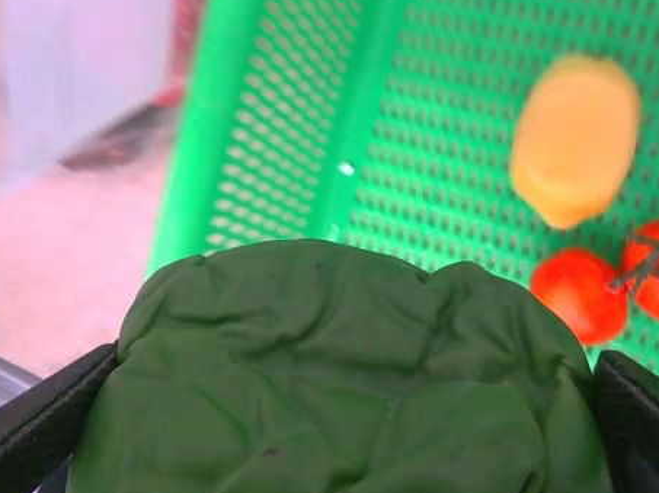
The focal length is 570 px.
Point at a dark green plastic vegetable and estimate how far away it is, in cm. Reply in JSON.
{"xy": [306, 389], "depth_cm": 8.5}
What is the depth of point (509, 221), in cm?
27.3
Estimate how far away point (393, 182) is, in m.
0.29
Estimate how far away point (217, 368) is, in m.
0.09
